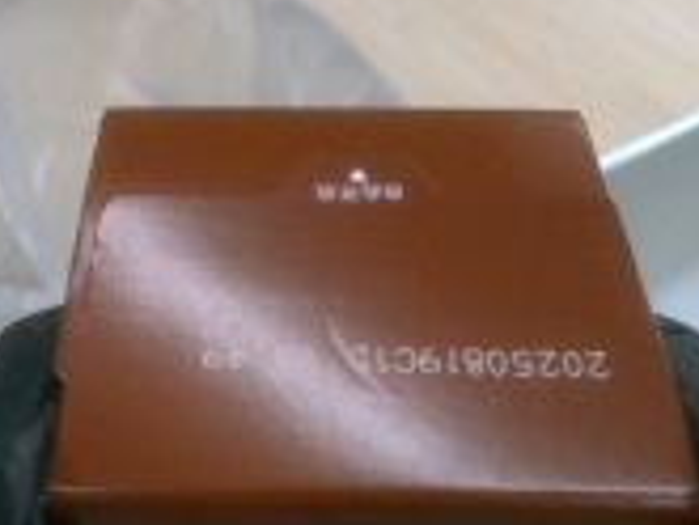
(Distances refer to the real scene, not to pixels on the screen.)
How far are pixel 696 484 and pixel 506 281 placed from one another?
2.4 centimetres

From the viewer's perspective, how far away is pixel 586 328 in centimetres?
8.5

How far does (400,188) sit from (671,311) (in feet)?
0.865

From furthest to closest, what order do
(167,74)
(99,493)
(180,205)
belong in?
(167,74), (180,205), (99,493)

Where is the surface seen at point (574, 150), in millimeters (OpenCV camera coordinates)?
(24, -12, 103)

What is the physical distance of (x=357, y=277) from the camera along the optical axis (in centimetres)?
8.7

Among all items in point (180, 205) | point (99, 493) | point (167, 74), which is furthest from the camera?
point (167, 74)

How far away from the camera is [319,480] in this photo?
7.3cm

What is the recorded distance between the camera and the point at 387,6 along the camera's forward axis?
1.513ft

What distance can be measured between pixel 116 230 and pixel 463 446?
0.039m

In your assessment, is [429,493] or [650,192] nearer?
[429,493]

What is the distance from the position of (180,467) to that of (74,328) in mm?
18

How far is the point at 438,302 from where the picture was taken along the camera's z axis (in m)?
0.085

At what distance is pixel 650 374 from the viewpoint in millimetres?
82

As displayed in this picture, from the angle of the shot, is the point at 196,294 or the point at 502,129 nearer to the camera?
the point at 196,294

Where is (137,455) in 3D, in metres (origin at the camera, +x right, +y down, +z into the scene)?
(-0.017, 0.016, 0.073)

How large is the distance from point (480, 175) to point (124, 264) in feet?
0.124

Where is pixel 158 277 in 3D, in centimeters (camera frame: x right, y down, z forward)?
(-1.8, 0.1, 8.5)

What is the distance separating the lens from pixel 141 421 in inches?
2.96

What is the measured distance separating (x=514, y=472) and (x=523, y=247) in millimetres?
25

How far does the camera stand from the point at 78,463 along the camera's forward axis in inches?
2.85

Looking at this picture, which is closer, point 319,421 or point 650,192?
point 319,421

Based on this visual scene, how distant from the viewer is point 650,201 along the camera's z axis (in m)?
0.296
